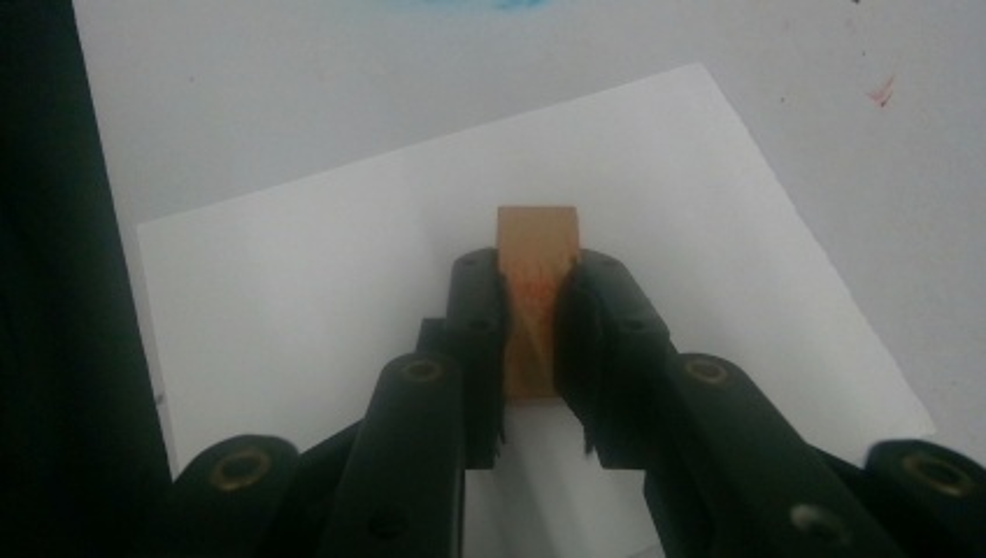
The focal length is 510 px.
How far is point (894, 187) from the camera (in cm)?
12.9
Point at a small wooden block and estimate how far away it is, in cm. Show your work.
Pixel: (536, 229)
Endpoints: (538, 208), (538, 398)
Apparent size = 398 - 208 = 190 px
Actual size: about 3.4 cm
Distance from the camera = focal length * actual size / apparent size = 510 * 3.4 / 190 = 9.1 cm
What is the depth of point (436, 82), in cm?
12.9
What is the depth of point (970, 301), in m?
0.12
